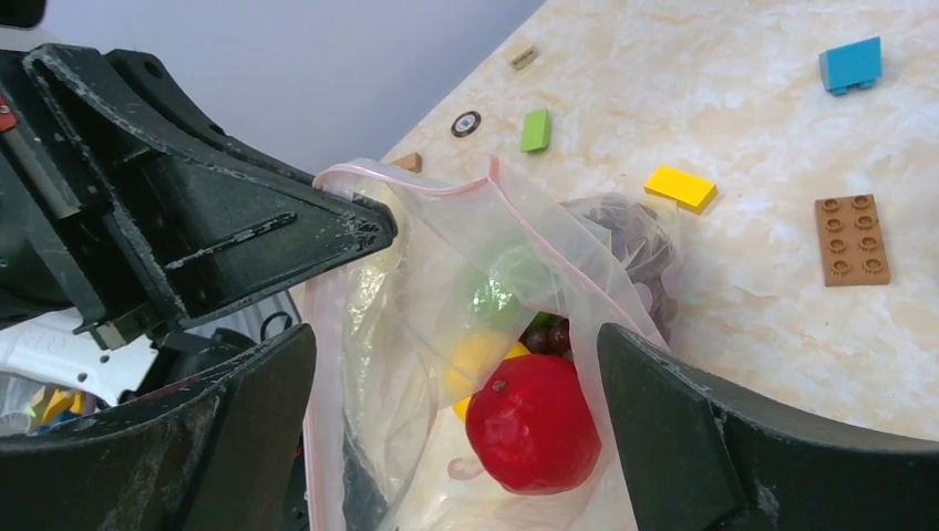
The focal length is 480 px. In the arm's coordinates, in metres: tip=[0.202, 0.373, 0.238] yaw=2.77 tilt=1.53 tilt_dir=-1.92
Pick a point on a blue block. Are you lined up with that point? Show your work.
Blue block: at (849, 63)
Where the gripper would land if lowered straight down: (583, 453)
Error right in the picture ≈ 0.233 m
Error up in the picture ≈ 0.262 m
Picture right, in the arm's axes = (cos(yaw), sin(yaw)) = (cos(2.77), sin(2.77)) = (-0.932, 0.363)
Picture up, in the arm's axes = (-sin(yaw), cos(yaw)) = (-0.363, -0.932)
Move = error right * picture right + error up * picture up = 0.233 * (-0.932, 0.363) + 0.262 * (-0.363, -0.932) = (-0.312, -0.160) m
Target = tip + move = (0.202, 0.373) + (-0.312, -0.160) = (-0.110, 0.213) m
Distance to move = sqrt((-0.312)^2 + (-0.160)^2) = 0.351 m
Lined up (within 0.02 m)? 0.351 >= 0.02, so no
